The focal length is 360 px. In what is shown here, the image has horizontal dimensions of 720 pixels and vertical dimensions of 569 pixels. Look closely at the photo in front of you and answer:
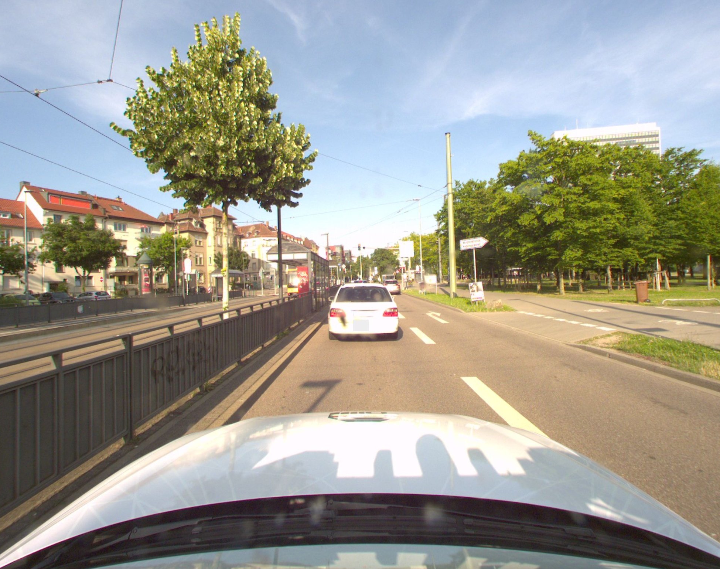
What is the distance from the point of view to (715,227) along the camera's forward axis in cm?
2201

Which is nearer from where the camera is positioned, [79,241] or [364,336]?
[364,336]

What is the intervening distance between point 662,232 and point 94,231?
186 feet

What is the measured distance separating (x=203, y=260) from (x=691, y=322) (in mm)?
75450

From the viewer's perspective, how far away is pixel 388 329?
833 centimetres

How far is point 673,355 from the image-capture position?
633 centimetres

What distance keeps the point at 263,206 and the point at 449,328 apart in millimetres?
6780

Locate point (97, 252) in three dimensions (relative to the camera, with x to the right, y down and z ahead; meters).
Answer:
(-32.11, -3.86, 42.97)

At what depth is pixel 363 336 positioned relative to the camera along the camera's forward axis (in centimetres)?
995

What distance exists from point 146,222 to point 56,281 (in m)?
16.7

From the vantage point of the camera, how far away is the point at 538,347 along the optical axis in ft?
25.9

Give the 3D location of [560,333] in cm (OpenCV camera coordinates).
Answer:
(533, 128, 974)

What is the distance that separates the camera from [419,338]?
9121mm

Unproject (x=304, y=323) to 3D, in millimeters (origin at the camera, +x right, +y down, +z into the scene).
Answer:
(-1844, 1270, 11764)

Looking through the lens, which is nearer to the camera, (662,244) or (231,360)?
(231,360)

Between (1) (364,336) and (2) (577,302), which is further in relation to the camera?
(2) (577,302)

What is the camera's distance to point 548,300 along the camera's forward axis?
18888 mm

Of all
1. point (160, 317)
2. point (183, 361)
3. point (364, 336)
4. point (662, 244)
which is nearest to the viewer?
point (183, 361)

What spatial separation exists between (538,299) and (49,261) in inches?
2377

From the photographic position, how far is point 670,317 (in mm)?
10907

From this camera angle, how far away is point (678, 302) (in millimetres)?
14920

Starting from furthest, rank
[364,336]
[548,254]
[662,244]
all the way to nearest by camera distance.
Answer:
[548,254]
[662,244]
[364,336]

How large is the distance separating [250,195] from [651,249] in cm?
2499
